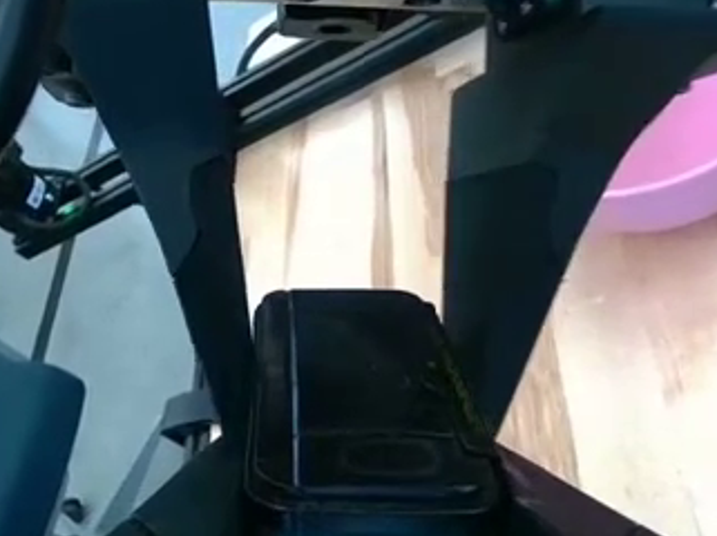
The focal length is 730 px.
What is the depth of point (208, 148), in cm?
10.4
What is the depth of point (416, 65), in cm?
55.5
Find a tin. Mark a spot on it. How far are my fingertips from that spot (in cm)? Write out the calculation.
Where the fingertips would meet: pixel (364, 463), depth ≈ 10.9 cm
Tin: pixel (371, 492), depth ≈ 8.2 cm
Ahead = object depth - fingertip depth = 8.2 - 10.9 = -2.7 cm
Right of the fingertips ≈ -0.2 cm
Down from the fingertips ≈ -0.1 cm
Total distance = √(ahead² + right² + down²) = √((-2.7)² + (-0.2)² + (-0.1)²) = 2.7 cm
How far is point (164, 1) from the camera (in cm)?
9.1
